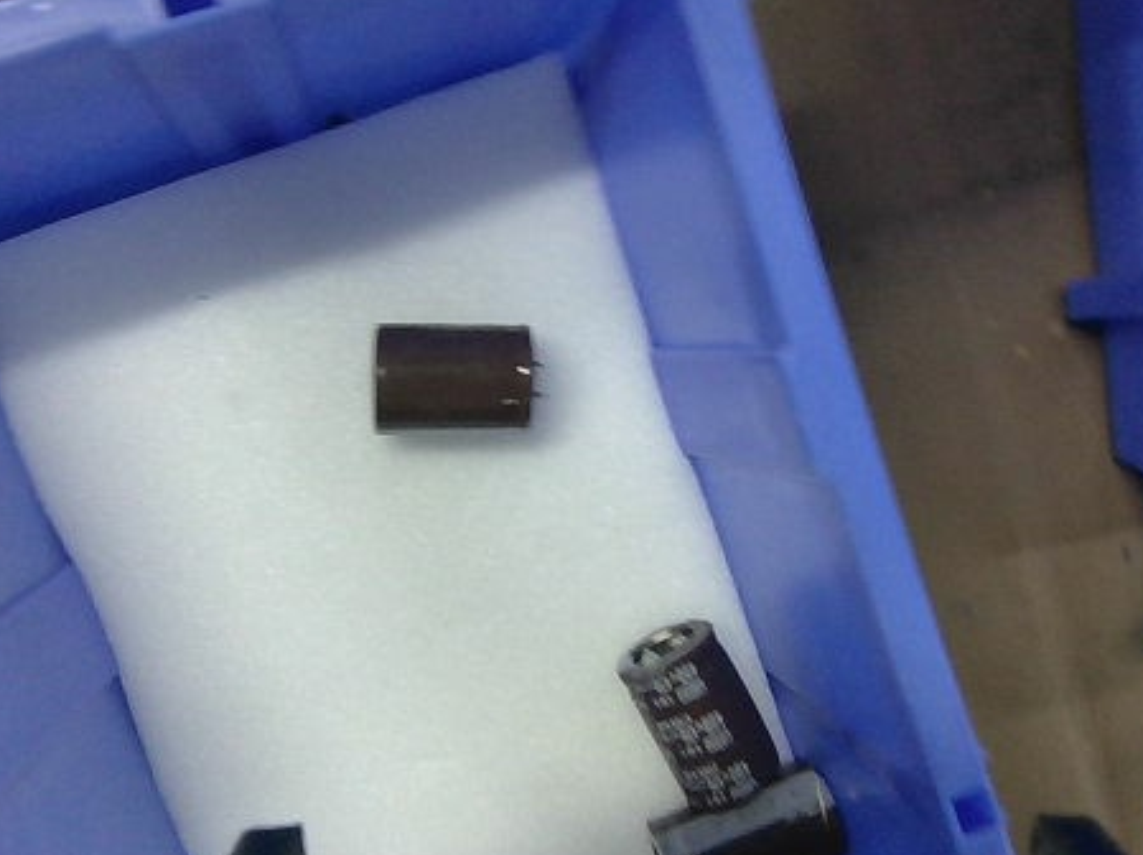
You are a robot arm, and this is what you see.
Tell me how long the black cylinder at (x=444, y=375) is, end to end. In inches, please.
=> 1.7 in
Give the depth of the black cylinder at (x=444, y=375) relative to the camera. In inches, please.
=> 12.4 in
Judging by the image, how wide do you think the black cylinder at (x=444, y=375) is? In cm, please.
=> 2.7 cm
